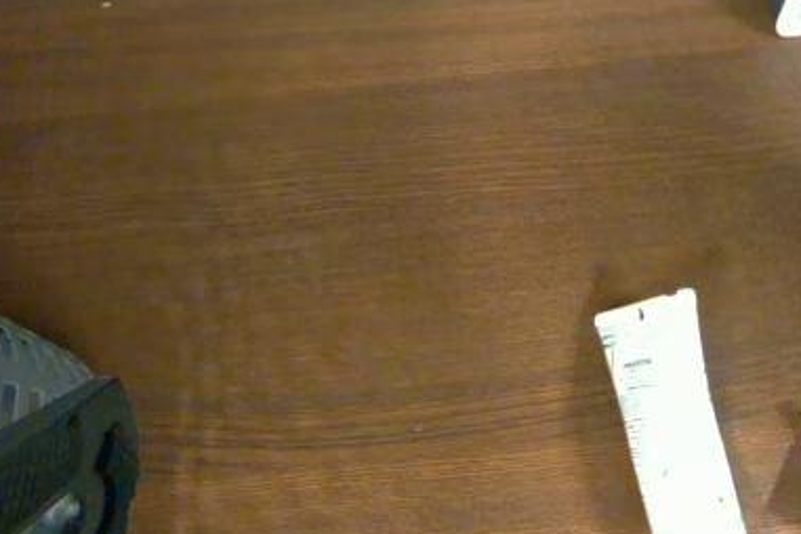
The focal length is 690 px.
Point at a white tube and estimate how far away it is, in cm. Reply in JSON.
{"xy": [648, 329], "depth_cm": 44.2}
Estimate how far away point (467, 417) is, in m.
0.45
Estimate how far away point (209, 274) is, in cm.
49.7
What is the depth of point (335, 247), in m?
0.50
